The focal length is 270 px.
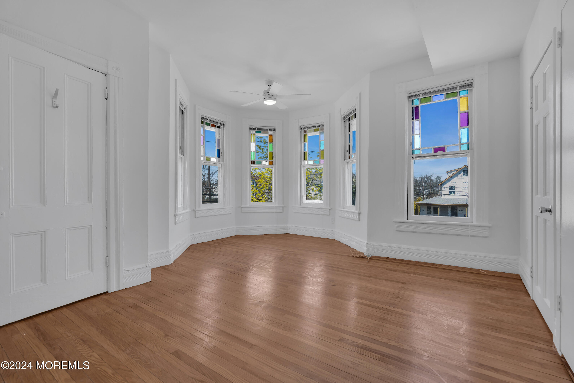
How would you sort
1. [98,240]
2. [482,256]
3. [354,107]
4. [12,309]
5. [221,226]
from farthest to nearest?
[221,226] → [354,107] → [482,256] → [98,240] → [12,309]

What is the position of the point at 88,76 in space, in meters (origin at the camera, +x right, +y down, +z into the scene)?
(-1.86, -1.07, 2.54)

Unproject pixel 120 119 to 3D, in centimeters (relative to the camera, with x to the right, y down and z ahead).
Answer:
(-168, -73, 275)

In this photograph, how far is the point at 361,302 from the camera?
99.5 inches

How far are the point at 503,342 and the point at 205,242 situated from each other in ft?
15.1

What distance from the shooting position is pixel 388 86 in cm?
415

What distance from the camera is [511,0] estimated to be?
2408 millimetres

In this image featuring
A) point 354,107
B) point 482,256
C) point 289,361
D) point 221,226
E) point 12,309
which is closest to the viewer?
point 289,361

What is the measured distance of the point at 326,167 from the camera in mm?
5777

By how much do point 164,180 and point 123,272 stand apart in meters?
1.32

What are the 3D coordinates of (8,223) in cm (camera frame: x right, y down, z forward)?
(-211, 24, 206)

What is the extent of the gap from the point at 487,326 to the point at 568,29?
208cm

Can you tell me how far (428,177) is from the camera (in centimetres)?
394

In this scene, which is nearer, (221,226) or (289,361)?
(289,361)

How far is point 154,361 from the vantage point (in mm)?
1637

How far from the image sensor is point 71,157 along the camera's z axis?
243cm

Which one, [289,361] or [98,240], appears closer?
[289,361]

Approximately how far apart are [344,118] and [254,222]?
3000 millimetres

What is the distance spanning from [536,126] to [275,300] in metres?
3.00

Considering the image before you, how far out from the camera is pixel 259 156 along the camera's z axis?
6.30 meters

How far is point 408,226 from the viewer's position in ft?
13.0

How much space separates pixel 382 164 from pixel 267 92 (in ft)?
7.32

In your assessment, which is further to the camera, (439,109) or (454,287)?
(439,109)
